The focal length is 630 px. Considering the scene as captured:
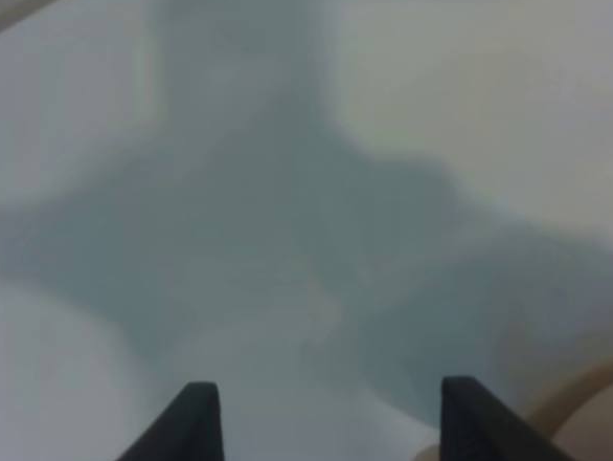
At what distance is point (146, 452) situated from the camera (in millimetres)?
93

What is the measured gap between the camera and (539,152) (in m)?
0.195

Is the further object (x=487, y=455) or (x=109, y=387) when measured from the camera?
(x=109, y=387)

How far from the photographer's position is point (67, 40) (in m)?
0.227

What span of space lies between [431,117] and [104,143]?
111mm

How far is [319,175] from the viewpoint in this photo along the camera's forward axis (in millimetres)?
208

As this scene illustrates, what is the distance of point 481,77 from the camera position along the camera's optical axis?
0.200 metres

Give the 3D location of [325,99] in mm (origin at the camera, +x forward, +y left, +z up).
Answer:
(209, -6, 43)

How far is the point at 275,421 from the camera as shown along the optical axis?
20.6 centimetres

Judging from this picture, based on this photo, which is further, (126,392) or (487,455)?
(126,392)

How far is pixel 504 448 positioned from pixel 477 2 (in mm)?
153

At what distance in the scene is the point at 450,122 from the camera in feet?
0.659

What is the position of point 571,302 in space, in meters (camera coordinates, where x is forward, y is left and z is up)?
(0.192, -0.080, -0.022)

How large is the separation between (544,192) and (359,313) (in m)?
0.068

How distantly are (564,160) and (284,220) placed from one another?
0.089m

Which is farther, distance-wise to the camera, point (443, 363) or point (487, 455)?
point (443, 363)

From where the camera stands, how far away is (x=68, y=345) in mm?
220

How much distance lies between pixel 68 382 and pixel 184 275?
55 millimetres

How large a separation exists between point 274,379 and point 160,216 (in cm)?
6.7

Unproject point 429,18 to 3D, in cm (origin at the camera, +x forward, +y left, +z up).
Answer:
(20.4, -3.9, 6.7)

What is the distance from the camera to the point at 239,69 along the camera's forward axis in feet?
0.704
